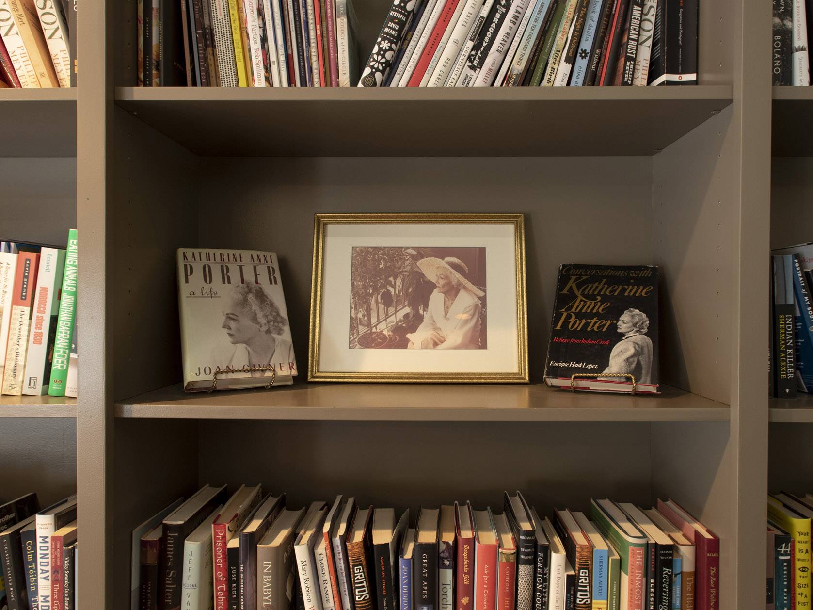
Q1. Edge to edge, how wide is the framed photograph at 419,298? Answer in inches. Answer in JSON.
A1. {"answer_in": 15.0}

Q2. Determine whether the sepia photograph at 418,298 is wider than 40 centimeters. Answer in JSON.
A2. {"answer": false}

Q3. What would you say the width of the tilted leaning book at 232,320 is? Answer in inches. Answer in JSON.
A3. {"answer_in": 7.0}

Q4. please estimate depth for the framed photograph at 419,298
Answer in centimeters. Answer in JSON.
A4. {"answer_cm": 123.0}

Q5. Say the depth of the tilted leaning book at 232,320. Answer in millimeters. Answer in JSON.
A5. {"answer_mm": 1146}

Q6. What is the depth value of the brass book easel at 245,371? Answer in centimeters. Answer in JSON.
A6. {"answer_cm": 111.8}

